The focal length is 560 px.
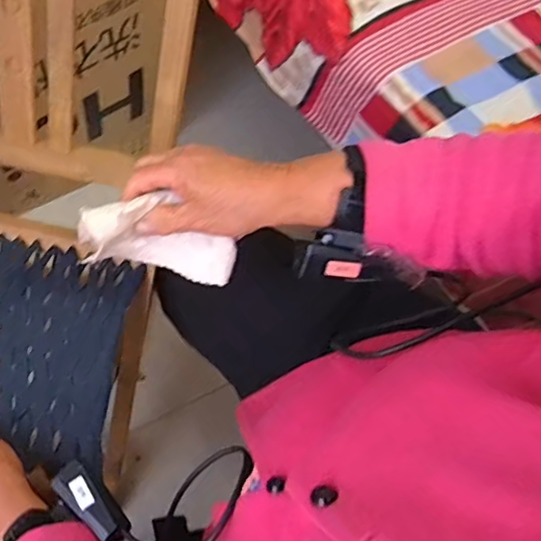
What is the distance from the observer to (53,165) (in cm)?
53.9

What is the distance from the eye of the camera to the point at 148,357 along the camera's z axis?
94.9cm

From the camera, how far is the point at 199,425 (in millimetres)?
962

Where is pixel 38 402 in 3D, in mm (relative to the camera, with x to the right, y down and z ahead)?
(-236, 133, 533)

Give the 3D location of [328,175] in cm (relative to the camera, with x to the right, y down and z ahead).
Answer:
(3.5, -6.9, 41.6)

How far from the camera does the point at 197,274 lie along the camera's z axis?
0.467m

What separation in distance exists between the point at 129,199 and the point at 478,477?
294 millimetres

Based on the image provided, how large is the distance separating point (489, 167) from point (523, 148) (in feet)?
0.074

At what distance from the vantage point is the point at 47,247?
60.0 cm

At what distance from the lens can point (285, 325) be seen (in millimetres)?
668

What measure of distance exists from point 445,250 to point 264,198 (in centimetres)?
13.0

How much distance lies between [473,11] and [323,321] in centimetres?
46.1

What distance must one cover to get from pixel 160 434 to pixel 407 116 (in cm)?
61.5

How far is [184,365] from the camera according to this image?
967mm

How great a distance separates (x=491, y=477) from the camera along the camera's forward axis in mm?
267

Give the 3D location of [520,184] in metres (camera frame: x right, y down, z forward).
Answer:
(0.145, -0.055, 0.390)

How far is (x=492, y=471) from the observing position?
26.8cm
